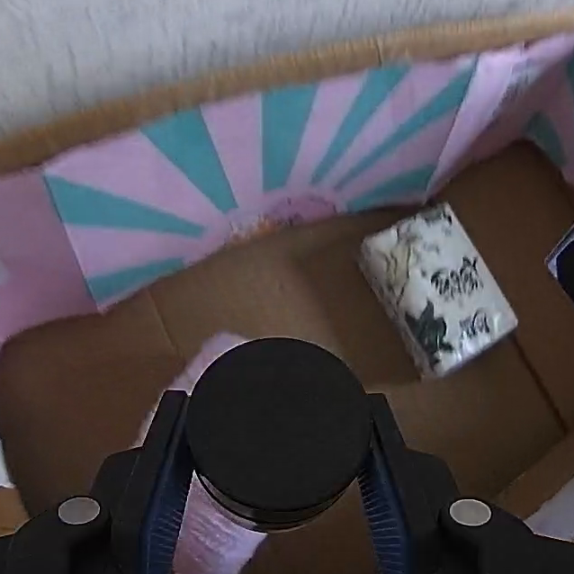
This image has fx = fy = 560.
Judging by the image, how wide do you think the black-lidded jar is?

1.3 inches

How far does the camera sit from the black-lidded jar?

3.8 inches

